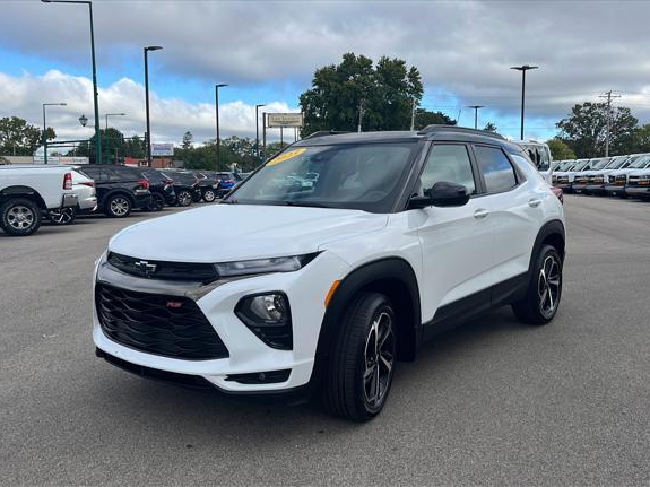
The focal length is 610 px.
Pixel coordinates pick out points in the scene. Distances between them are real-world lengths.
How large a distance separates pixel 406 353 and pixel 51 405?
2.37m

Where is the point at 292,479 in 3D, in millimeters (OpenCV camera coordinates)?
(-165, 1189, 3073)

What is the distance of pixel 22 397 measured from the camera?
13.6 ft

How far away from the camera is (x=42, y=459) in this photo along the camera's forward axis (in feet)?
10.8

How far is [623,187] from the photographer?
92.8 feet

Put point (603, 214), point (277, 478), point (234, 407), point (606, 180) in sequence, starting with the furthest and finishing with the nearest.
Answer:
1. point (606, 180)
2. point (603, 214)
3. point (234, 407)
4. point (277, 478)

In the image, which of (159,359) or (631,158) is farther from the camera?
(631,158)

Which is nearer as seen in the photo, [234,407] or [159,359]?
[159,359]

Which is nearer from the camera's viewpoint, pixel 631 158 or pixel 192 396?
pixel 192 396

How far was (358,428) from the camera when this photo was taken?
364 centimetres

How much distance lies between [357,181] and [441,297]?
1012 millimetres

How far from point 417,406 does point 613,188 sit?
28913 millimetres

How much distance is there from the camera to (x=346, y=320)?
3.48 meters

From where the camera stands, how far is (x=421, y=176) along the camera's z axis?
168 inches

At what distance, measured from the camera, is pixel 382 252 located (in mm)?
3631

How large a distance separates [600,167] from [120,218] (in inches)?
1028

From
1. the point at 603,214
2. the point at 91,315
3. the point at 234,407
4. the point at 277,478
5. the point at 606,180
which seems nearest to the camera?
the point at 277,478

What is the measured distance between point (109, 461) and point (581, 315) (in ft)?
16.3

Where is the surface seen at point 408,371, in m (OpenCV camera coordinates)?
(0.64, 0.98, 4.69)

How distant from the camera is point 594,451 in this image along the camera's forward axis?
336 centimetres

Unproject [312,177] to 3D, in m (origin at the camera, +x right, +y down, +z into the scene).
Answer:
(-0.09, -0.49, 4.52)

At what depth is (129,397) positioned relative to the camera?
13.6 feet

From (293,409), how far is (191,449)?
2.48ft
